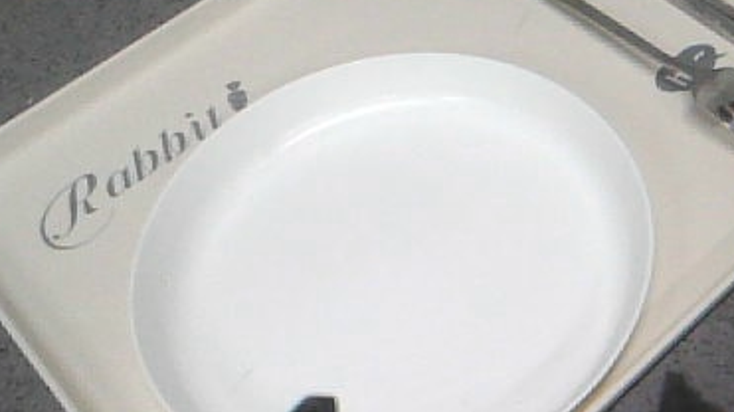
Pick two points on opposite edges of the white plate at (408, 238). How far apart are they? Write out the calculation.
Physical span ≈ 18.3 cm
Edges: (141, 355), (644, 187)
Span in pixels = √((644 - 141)² + (355 - 187)²) = 530 px
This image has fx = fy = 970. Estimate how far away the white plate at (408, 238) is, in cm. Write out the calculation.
Distance = focal length × physical span / span in pixels = 970 × 18.3 / 530 = 33.5 cm
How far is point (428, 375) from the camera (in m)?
0.330
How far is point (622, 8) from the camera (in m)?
0.428
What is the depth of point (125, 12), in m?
0.463
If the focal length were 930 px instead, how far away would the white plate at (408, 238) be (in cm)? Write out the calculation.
Distance = focal length × physical span / span in pixels = 930 × 18.3 / 530 = 32.1 cm
